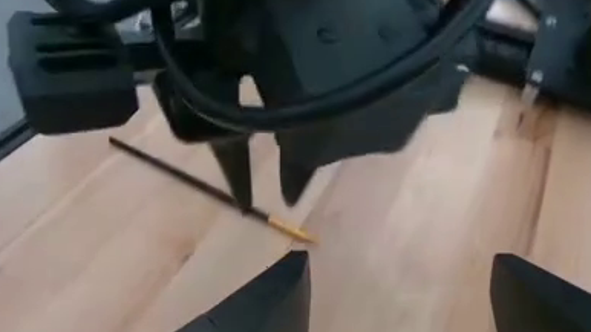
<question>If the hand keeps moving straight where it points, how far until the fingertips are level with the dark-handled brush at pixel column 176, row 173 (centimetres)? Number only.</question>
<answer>21.7</answer>
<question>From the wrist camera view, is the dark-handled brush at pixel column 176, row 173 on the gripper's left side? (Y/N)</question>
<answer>Y</answer>
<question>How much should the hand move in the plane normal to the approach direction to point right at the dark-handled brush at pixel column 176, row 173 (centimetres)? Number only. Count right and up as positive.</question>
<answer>[-13.2, -3.3]</answer>
